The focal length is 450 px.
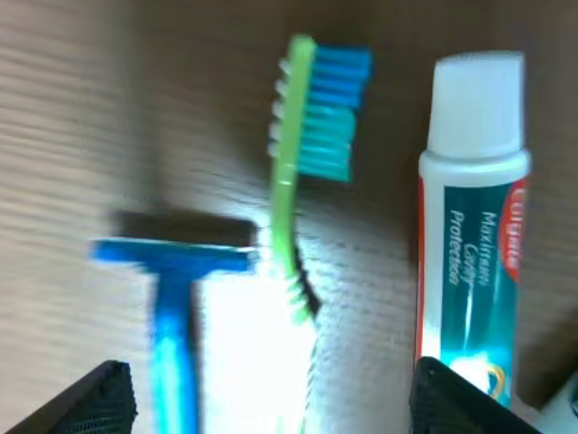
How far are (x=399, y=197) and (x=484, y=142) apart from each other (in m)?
0.029

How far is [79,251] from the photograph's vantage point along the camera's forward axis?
12.5 cm

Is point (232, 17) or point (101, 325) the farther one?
point (101, 325)

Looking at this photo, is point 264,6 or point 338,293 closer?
point 264,6

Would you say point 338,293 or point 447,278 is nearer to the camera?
point 447,278

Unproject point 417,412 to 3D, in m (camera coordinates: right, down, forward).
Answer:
(0.026, 0.040, 0.092)

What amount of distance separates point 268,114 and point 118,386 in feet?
0.226

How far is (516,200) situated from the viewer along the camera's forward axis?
0.308 ft

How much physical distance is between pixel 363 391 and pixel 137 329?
7.2cm

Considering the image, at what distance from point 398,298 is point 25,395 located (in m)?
0.127

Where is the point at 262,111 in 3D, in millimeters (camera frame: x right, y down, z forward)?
(-7, -25, 109)

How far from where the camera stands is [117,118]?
0.364ft

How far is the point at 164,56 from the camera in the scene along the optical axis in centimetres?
10.5

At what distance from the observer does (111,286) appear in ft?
0.422

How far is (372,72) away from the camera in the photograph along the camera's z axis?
0.105 metres

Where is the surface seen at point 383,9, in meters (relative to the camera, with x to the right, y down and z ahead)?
(0.020, -0.046, 0.100)

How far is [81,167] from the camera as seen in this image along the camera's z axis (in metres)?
0.116

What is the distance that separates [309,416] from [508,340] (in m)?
0.066

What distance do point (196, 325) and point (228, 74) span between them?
0.236 feet

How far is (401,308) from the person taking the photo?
0.418ft

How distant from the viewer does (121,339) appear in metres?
0.135
